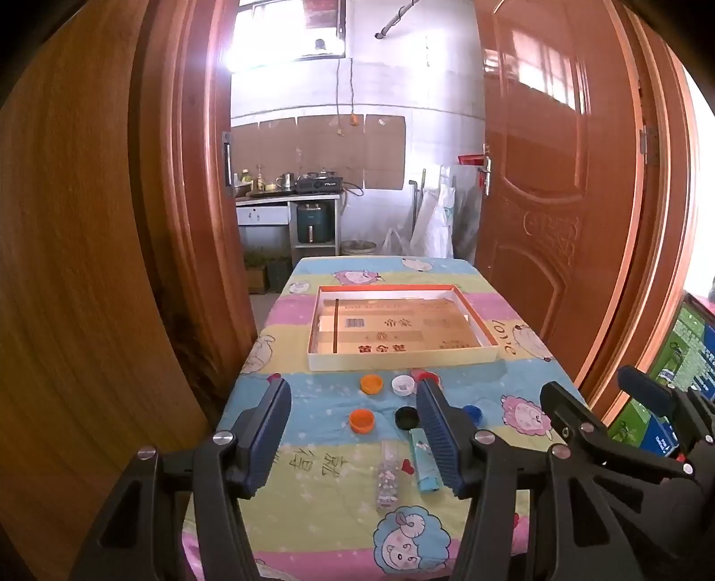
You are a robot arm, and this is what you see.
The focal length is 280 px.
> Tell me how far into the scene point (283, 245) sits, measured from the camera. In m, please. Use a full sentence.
From the viewpoint of this photo, point (283, 245) is 2.12 meters away.
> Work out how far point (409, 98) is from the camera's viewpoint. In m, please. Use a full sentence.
The camera is separated from point (409, 98) by 1.74 meters.
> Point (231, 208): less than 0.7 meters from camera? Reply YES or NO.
YES
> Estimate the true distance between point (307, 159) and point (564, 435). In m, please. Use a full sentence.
Point (307, 159) and point (564, 435) are 2.39 meters apart.
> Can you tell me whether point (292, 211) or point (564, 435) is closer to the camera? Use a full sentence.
Between point (292, 211) and point (564, 435), the one more in the foreground is point (564, 435).
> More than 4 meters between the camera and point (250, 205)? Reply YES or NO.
NO
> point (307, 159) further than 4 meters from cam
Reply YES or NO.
NO
